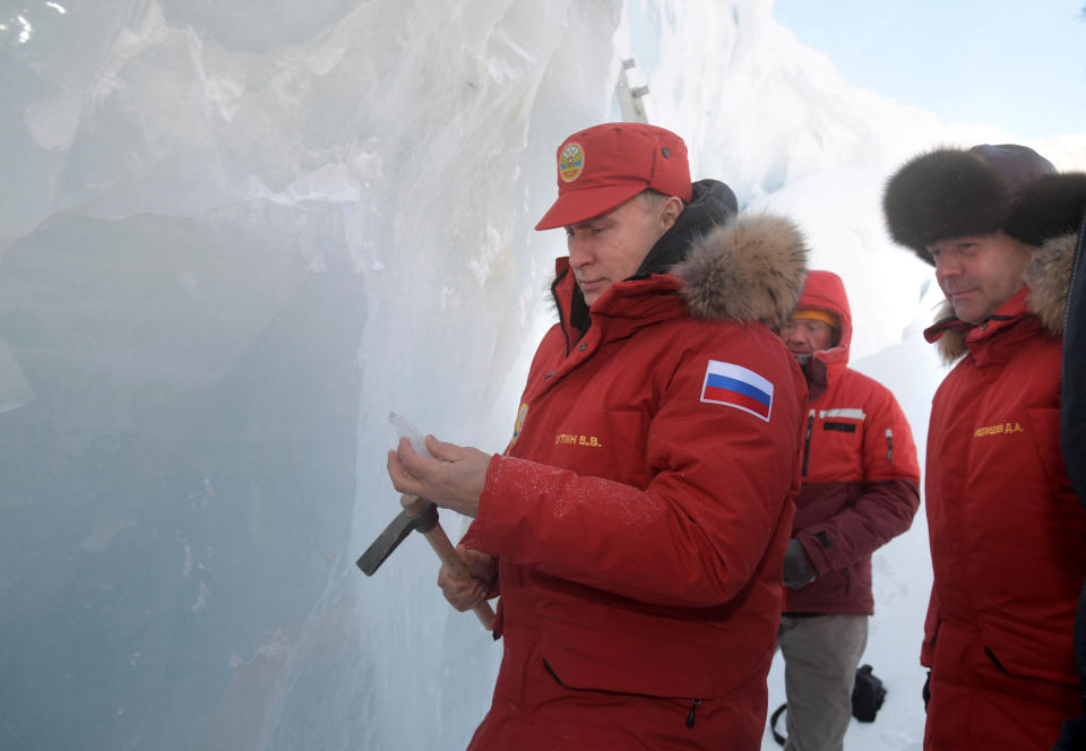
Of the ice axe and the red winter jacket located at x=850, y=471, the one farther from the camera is the red winter jacket.
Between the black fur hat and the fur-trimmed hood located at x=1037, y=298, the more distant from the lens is the black fur hat.
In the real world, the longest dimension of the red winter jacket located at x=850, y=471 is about eighty-eight centimetres.
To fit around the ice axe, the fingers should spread fifteen centimetres.
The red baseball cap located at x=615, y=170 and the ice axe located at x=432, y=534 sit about sixty-eight centimetres from each other.
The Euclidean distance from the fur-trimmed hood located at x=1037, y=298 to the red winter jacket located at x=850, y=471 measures eighty-three centimetres.
